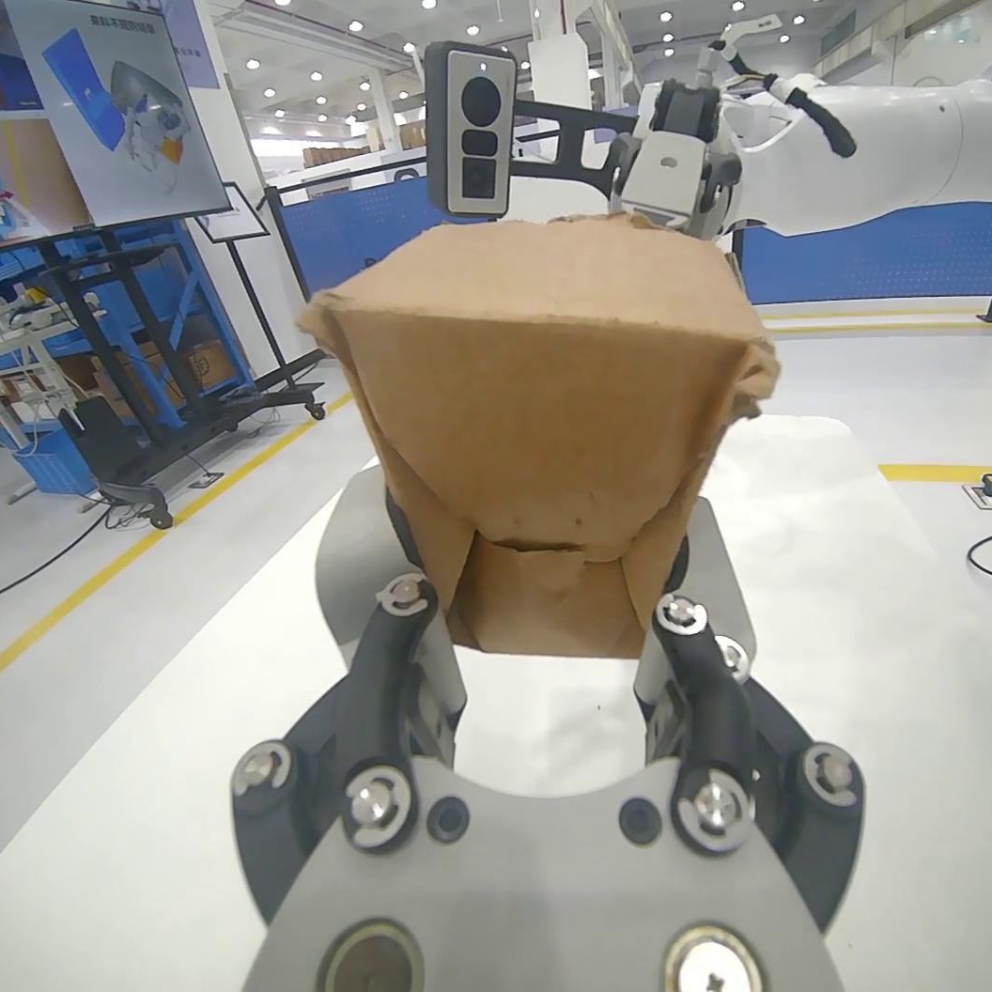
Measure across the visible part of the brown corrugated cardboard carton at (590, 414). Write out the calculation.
Physical span ≈ 7.8 cm
Opposite edges: (401, 506), (764, 330)
Span in pixels = √((764 - 401)² + (506 - 330)²) = 403 px
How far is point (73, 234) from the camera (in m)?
1.443
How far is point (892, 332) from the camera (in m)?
2.371
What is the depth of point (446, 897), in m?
0.049
